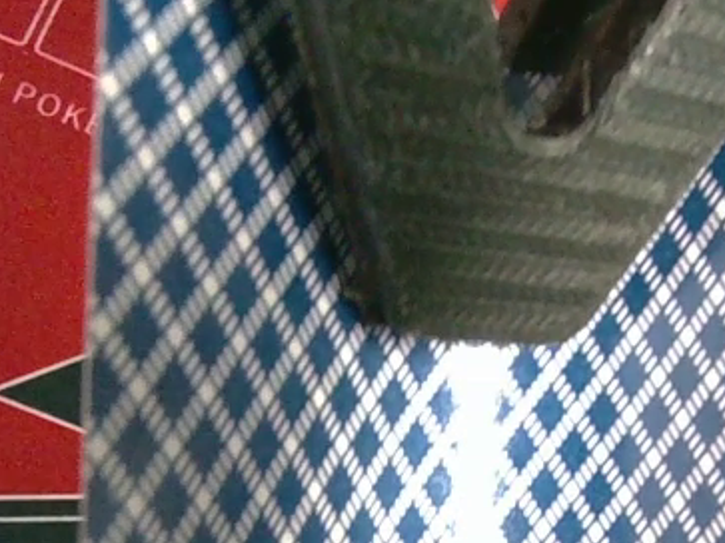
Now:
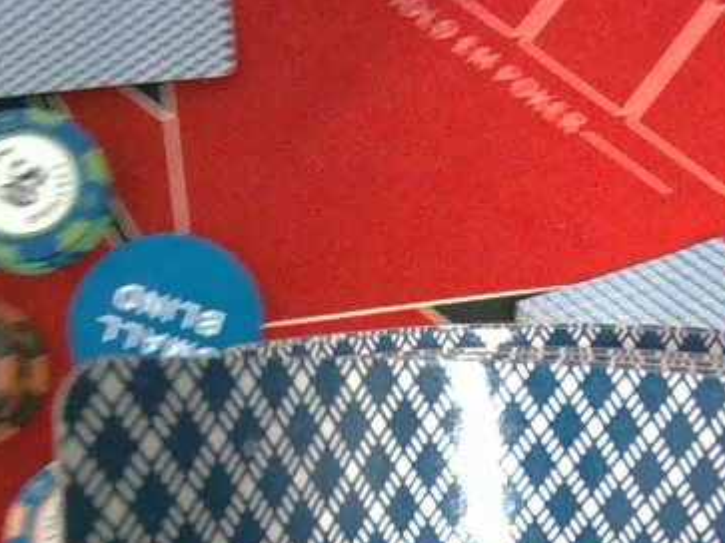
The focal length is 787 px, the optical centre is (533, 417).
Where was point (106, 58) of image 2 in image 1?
out of view
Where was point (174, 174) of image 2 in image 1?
out of view
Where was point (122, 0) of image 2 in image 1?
out of view
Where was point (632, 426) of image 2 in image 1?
moved
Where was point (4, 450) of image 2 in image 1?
out of view
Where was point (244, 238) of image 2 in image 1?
out of view
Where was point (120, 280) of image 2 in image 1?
out of view
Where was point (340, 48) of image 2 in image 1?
out of view
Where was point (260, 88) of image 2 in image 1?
out of view
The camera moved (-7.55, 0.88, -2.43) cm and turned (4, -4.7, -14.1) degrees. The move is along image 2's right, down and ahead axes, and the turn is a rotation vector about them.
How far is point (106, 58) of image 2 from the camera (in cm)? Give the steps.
In image 1: out of view, so can't triangulate
Depth ≈ 20.8 cm
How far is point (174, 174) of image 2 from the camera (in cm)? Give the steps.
In image 1: out of view, so can't triangulate
Depth ≈ 20.9 cm
